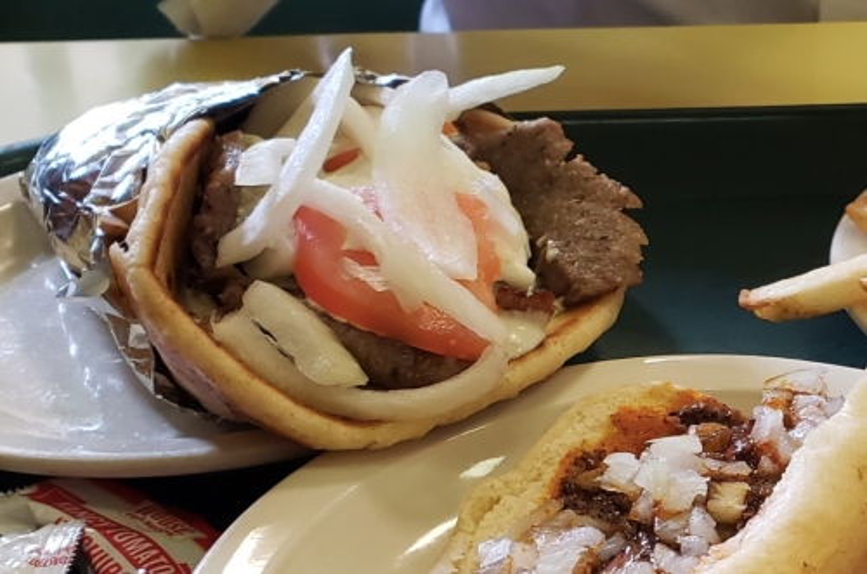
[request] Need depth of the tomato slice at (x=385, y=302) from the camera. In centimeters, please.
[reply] 37.0 centimeters.
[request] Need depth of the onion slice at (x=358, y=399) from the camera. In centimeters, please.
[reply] 36.2 centimeters.
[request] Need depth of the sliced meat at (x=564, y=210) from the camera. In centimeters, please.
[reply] 43.0 centimeters.
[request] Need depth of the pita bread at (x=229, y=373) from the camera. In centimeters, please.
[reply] 34.9 centimeters.
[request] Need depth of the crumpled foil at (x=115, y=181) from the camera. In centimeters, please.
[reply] 41.0 centimeters.
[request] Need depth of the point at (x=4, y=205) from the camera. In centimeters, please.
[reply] 49.4 centimeters.
